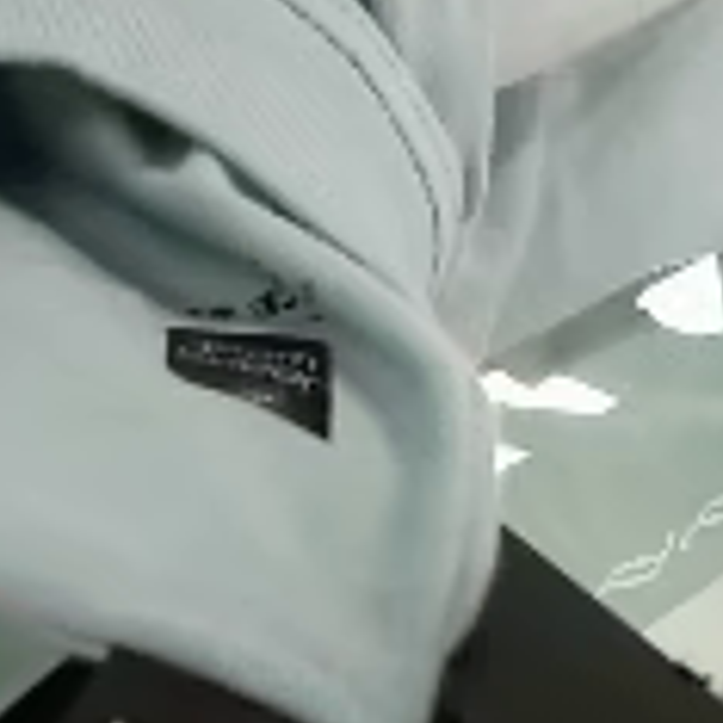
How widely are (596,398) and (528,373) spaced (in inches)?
0.96

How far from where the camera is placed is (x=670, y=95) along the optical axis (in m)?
0.355

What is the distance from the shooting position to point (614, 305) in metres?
0.362

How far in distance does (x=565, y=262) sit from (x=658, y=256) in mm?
31

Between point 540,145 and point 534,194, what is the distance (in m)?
0.011

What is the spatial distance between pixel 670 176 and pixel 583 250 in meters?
0.032

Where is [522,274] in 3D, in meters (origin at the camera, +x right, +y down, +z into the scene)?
(0.037, -0.020, 0.341)

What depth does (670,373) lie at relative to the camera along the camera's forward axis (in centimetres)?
37.9

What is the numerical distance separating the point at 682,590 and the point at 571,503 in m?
0.054

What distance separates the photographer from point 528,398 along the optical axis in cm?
35.1

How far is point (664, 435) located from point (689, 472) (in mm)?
16

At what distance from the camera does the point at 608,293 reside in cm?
36.0

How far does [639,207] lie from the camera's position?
0.358 meters

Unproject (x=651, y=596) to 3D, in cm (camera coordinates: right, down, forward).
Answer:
(7.7, 6.2, 39.4)

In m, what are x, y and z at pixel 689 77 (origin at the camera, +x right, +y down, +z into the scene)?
(0.080, -0.069, 0.357)

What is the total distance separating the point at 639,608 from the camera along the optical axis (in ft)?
1.287

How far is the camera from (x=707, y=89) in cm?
36.2

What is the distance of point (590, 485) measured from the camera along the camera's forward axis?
37.0 cm
